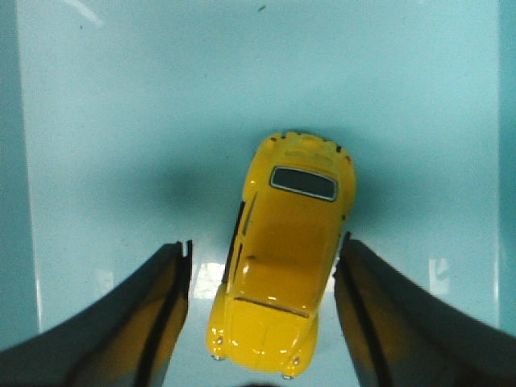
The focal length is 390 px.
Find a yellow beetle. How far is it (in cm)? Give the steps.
Pixel: (300, 185)
Edges: (252, 368), (314, 135)
Span in pixels = √((314 - 252)² + (368 - 135)²) = 241 px
Real span ≈ 9.4 cm
Distance from the camera = focal length · real span / span in pixels = 390 · 9.4 / 241 = 15.2 cm
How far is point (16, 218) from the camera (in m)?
0.176
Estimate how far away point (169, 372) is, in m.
0.193
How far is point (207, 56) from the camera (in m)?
0.184
